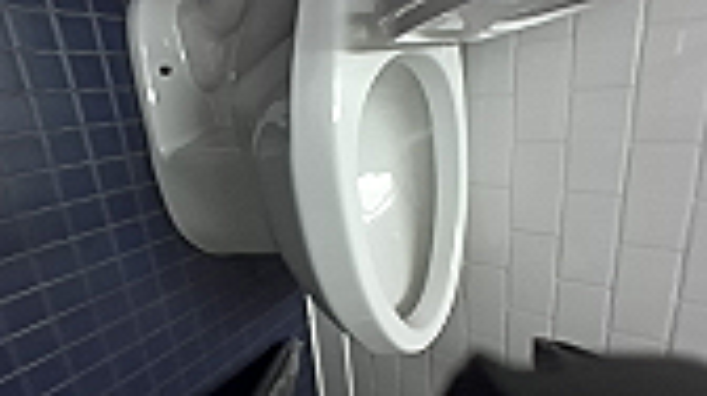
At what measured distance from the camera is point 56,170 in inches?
20.08
